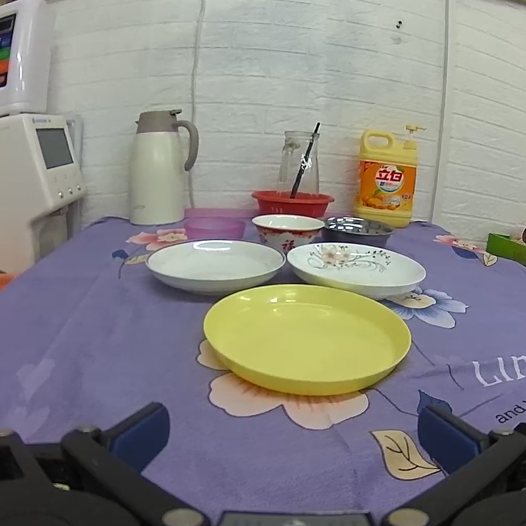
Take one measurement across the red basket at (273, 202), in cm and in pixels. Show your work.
Actual span ~ 14.9 cm
Edges: (258, 202), (327, 206)
Span in the image = sqrt((327 - 258)**2 + (206 - 202)**2) = 69 px
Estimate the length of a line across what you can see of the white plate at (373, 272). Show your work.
Actual span ~ 17.2 cm
Edges: (290, 252), (418, 283)
Span in the image = sqrt((418 - 290)**2 + (283 - 252)**2) = 132 px
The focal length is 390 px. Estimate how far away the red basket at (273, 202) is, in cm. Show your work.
Distance from the camera = focal length * actual span / span in the image = 390 * 14.9 / 69 = 84.2 cm
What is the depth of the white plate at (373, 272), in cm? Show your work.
Distance from the camera = focal length * actual span / span in the image = 390 * 17.2 / 132 = 50.8 cm
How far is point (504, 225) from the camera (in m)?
1.088
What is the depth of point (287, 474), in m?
0.202
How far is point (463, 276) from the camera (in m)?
0.573
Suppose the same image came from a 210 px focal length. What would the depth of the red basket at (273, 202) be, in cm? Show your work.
Distance from the camera = focal length * actual span / span in the image = 210 * 14.9 / 69 = 45.3 cm
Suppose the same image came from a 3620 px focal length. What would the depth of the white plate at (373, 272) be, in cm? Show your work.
Distance from the camera = focal length * actual span / span in the image = 3620 * 17.2 / 132 = 471.7 cm
